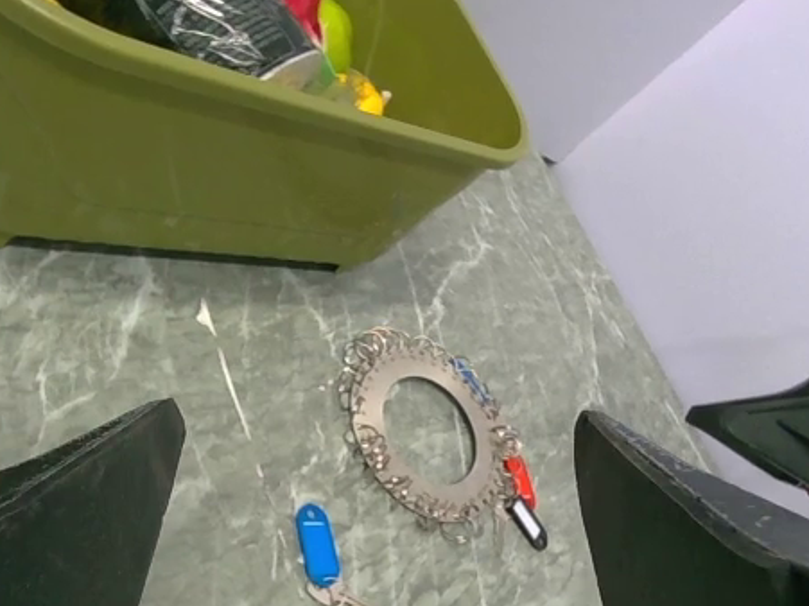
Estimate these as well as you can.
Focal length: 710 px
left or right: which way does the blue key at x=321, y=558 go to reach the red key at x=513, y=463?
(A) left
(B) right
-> B
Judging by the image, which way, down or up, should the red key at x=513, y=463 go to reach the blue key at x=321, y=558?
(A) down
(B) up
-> A
